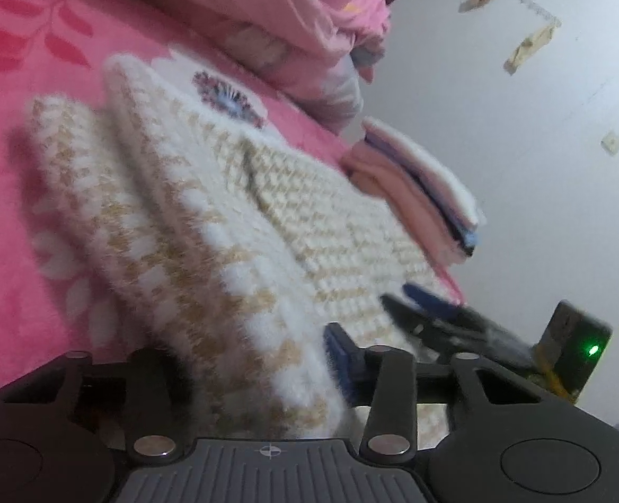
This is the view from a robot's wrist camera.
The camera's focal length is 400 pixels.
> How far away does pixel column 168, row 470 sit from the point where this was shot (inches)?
Around 2.1 inches.
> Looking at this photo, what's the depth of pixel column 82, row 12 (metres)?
Estimated at 0.284 metres.
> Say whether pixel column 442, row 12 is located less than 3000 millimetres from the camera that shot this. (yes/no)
Yes
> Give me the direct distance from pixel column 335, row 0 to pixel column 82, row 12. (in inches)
Roughly 16.8 inches in a straight line.
